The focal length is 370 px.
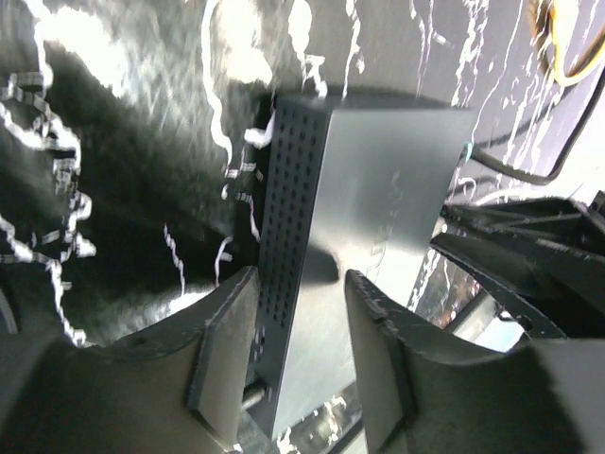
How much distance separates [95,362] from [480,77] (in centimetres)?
23.5

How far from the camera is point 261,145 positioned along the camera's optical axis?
127 millimetres

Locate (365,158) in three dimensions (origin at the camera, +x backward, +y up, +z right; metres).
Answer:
(-0.127, 0.025, 0.021)

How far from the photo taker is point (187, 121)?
0.105 metres

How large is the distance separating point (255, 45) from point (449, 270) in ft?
0.934

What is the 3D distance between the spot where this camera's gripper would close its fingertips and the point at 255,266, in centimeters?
1.9

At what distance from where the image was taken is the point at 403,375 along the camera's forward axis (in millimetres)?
68

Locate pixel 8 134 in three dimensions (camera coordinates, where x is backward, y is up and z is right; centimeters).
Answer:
(-7.9, 2.1, -6.4)

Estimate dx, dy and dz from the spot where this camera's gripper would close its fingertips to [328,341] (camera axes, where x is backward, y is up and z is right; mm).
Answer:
(-23, -33, 13)

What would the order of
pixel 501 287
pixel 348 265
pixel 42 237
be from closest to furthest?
pixel 42 237 < pixel 348 265 < pixel 501 287

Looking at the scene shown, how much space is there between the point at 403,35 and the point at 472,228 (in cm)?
11.9

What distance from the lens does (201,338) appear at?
0.081 meters

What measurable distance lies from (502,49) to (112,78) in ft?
0.717

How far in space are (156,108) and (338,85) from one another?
0.230 feet

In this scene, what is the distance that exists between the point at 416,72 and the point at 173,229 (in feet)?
0.420

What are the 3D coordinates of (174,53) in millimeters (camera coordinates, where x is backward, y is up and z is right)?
(-94, 46, -33)

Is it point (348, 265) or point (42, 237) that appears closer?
point (42, 237)

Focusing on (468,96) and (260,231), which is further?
(468,96)

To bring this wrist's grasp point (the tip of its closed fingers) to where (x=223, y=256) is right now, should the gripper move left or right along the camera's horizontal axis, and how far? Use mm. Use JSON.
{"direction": "left", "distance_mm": 28}

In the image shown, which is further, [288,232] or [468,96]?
[468,96]

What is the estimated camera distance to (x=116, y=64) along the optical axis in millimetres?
87

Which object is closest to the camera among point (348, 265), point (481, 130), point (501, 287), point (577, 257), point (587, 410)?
point (587, 410)

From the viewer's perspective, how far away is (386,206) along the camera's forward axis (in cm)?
15.1

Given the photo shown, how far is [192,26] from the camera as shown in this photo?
9.4 cm

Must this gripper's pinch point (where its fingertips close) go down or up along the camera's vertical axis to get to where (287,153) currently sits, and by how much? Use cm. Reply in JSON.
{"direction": "up", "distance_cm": 4.5}

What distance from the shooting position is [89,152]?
0.091 m

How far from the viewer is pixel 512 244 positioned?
200 millimetres
